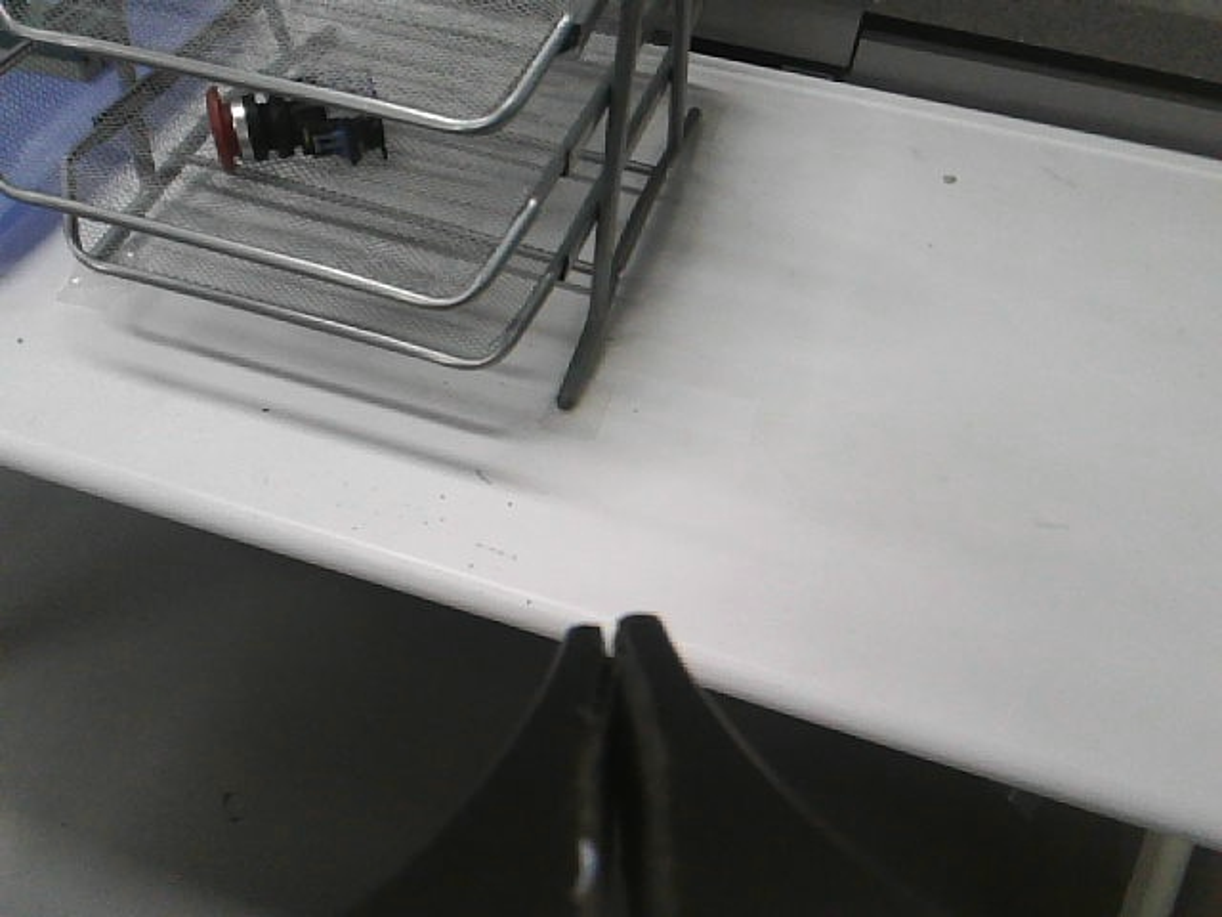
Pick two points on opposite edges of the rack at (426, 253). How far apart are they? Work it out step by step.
Physical size ≈ 31.7 cm
Opposite edges: (37, 203), (652, 203)
Size in pixels = 652 − 37 = 615 px
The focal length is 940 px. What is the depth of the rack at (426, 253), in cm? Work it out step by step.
Distance from the camera = focal length × physical size ÷ size in pixels = 940 × 31.7 ÷ 615 = 48.5 cm
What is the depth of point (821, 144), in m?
0.64
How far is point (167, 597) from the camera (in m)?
1.19
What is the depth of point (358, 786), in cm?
105.3
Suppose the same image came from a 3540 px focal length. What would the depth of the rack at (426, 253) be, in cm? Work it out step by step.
Distance from the camera = focal length × physical size ÷ size in pixels = 3540 × 31.7 ÷ 615 = 182.5 cm
